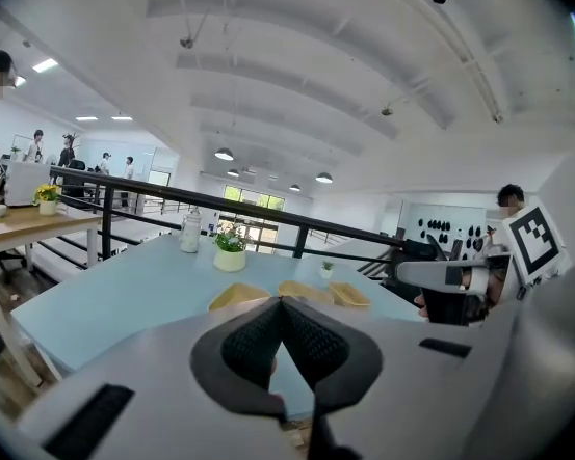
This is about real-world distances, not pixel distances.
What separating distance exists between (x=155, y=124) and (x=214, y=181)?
11.811 ft

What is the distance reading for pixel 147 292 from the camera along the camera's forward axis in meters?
0.302

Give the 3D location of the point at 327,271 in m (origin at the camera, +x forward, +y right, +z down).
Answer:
(0.734, 0.189, 0.200)

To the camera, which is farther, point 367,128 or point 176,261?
point 367,128

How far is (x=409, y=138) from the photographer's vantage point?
297.9 cm

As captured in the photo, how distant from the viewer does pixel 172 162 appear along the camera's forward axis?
4.188 m

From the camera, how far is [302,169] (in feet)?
19.198

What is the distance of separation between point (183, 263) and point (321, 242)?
569.2cm

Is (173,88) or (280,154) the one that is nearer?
(173,88)

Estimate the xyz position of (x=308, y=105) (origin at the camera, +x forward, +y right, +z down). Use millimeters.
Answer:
(3025, 521, -2910)

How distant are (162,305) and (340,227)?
111.2 cm

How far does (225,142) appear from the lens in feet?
15.232

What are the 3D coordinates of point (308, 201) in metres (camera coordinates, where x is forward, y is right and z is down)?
(6.797, 0.924, -1.236)

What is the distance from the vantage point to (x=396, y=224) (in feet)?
14.797

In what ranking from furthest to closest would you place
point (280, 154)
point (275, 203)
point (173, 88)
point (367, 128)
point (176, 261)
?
point (275, 203), point (280, 154), point (367, 128), point (173, 88), point (176, 261)

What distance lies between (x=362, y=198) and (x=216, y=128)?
5207mm

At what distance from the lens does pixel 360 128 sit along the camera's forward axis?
3.401 meters

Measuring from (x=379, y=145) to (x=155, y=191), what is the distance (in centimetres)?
513.3

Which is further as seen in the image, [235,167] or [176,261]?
[235,167]

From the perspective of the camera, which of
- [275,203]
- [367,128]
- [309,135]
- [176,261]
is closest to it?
[176,261]

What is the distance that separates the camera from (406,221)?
4.532 m

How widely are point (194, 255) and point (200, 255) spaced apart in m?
0.025

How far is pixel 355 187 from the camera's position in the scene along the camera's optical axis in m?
4.739
